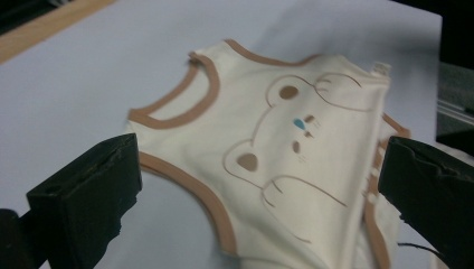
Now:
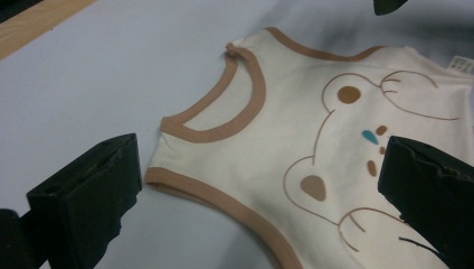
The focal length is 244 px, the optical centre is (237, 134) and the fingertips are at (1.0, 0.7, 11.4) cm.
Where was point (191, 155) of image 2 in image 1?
[152, 138]
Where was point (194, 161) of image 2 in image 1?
[154, 142]
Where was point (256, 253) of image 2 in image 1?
[195, 210]
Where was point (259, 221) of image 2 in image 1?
[200, 186]
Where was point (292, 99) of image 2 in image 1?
[241, 95]
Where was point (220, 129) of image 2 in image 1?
[178, 119]
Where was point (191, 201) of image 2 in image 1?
[148, 172]
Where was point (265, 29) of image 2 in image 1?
[224, 41]
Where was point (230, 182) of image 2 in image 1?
[181, 158]
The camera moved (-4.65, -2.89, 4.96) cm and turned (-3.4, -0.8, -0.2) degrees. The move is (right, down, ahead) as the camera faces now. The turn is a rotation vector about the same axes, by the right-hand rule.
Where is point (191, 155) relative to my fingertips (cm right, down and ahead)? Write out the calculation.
Match in image 1: (152, 138)
Lens distortion: small
Without the rotation = (152, 138) rotated by (3.4, 0.8, 0.2) degrees = (156, 123)
Disparity in x = 156 − 191 = -35 px
Pixels from centre = 156 − 237 = -81 px
Depth = (focal length × move right − pixels from centre × move ahead) / disparity = (244 × (-4.65) − (-81) × 4.96) / (-35) = (-1134.6 − (-401.76)) / (-35) = -732.84 / (-35) = 20.9 cm
Right of the camera = (x − centre x) × depth / focal length = (191 − 237) × 20.9 / 244 = -3.9 cm
Down from the camera = (y − centre y) × depth / focal length = (155 − 134) × 20.9 / 244 = 1.8 cm
From the fingertips = (right, down, depth) − fingertips = (-3.9, 1.8, 20.9) − (1.0, 0.7, 11.4) = (-4.9, 1.1, 9.5) cm
Between the fingers? no
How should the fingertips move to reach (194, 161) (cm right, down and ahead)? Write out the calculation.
Match in image 1: (154, 142)
Lens distortion: small
Without the rotation = (154, 142) rotated by (3.4, 0.8, 0.2) degrees = (158, 127)
Disparity in x = 158 − 194 = -36 px
Pixels from centre = 158 − 237 = -79 px
Depth = (focal length × move right − pixels from centre × move ahead) / disparity = (244 × (-4.65) − (-79) × 4.96) / (-36) = (-1134.6 − (-391.84)) / (-36) = -742.76 / (-36) = 20.6 cm
Right of the camera = (x − centre x) × depth / focal length = (194 − 237) × 20.6 / 244 = -3.6 cm
Down from the camera = (y − centre y) × depth / focal length = (161 − 134) × 20.6 / 244 = 2.3 cm
From the fingertips = (right, down, depth) − fingertips = (-3.6, 2.3, 20.6) − (1.0, 0.7, 11.4) = (-4.6, 1.6, 9.2) cm
Between the fingers? no
